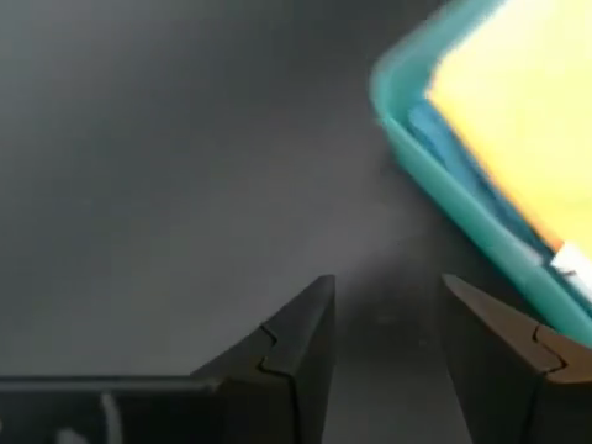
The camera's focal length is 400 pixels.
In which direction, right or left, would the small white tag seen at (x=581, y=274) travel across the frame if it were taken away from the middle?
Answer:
Right.
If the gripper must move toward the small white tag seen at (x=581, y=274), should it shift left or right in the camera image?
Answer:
Right.
